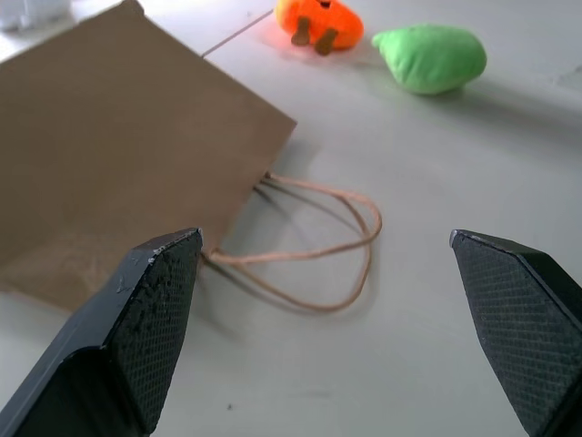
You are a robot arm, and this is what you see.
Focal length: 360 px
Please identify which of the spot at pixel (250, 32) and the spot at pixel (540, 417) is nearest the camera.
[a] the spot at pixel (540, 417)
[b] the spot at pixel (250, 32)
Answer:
[a] the spot at pixel (540, 417)
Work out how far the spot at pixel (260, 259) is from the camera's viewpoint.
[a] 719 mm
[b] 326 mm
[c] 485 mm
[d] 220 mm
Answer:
[d] 220 mm
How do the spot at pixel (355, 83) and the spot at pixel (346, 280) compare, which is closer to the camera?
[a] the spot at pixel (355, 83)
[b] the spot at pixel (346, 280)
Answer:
[b] the spot at pixel (346, 280)
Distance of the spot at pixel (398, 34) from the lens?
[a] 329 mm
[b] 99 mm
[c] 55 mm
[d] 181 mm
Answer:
[a] 329 mm
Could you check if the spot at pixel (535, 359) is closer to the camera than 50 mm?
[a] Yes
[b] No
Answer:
[b] No
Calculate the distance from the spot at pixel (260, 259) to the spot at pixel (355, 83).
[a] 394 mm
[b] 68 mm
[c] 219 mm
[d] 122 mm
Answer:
[c] 219 mm
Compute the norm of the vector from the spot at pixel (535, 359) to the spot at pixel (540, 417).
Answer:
10 mm
